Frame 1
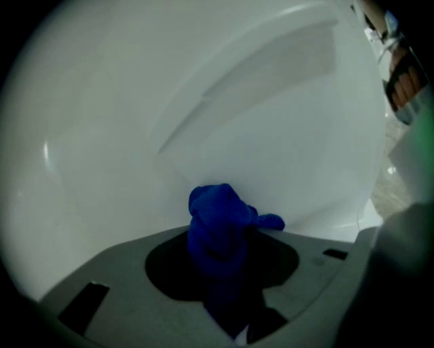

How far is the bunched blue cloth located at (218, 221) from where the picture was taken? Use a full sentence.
Relative to the camera, the bunched blue cloth located at (218, 221) sits at a depth of 3.4 inches.
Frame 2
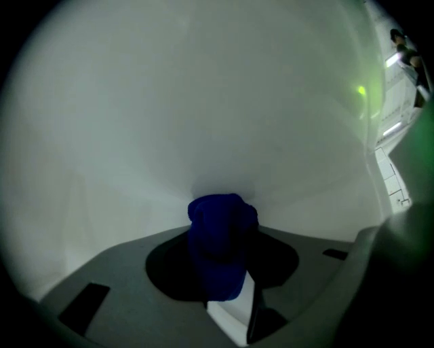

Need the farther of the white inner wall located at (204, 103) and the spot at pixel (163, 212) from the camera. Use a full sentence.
From the camera's viewpoint, the farther of the white inner wall located at (204, 103) and the spot at pixel (163, 212) is the spot at pixel (163, 212).
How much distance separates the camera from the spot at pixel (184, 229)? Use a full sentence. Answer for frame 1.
The spot at pixel (184, 229) is at a depth of 3.7 inches.
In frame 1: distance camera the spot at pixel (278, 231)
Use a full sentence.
The range from the camera to the spot at pixel (278, 231) is 3.2 inches.
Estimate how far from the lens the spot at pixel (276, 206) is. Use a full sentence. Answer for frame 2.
The camera sees the spot at pixel (276, 206) at a depth of 4.5 inches.
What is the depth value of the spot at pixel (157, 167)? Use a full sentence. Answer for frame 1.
The estimated depth of the spot at pixel (157, 167) from the camera is 4.2 inches.
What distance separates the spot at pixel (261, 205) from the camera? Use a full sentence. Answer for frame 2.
The z-distance from the camera to the spot at pixel (261, 205) is 4.5 inches.
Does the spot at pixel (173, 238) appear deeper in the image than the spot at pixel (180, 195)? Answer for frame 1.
no
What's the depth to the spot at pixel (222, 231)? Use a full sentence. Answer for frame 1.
The spot at pixel (222, 231) appears at a camera distance of 3.3 inches.
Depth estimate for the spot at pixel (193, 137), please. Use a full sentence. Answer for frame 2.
From the lens, the spot at pixel (193, 137) is about 3.7 inches away.
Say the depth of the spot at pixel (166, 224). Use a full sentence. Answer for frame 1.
From the lens, the spot at pixel (166, 224) is about 4.4 inches away.
